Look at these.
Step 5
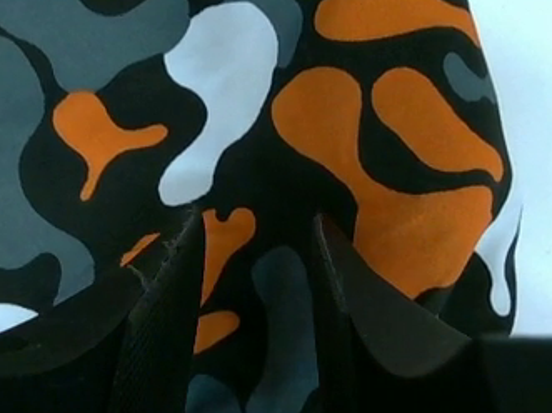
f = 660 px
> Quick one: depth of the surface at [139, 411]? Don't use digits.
Ten centimetres.
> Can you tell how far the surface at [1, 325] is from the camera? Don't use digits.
Eighteen centimetres.
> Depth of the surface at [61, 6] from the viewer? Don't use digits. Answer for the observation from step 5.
Sixteen centimetres.
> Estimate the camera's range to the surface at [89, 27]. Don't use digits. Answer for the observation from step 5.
Sixteen centimetres.
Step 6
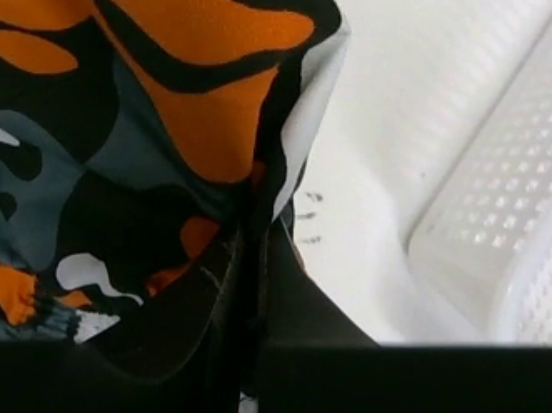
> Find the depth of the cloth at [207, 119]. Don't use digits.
Sixteen centimetres.
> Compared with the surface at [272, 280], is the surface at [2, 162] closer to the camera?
No.
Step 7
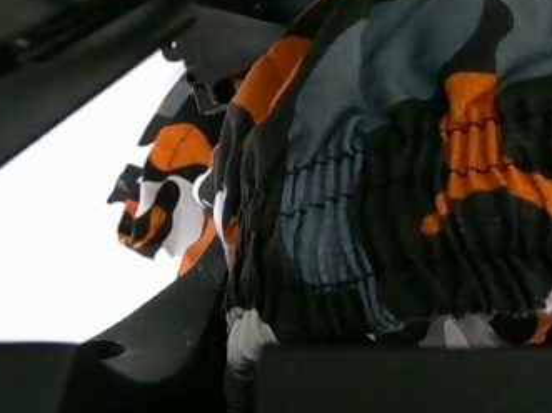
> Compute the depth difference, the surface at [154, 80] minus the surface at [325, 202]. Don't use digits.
Twenty centimetres.
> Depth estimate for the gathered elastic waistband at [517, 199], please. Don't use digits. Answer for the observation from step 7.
Eight centimetres.
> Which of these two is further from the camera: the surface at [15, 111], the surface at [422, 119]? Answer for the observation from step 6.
The surface at [422, 119].
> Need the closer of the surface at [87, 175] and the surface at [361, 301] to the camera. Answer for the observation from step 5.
The surface at [361, 301].
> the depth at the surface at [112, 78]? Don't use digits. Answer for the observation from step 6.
Nineteen centimetres.
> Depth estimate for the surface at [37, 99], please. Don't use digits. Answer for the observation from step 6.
Nineteen centimetres.
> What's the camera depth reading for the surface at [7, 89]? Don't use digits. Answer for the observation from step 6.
Nineteen centimetres.
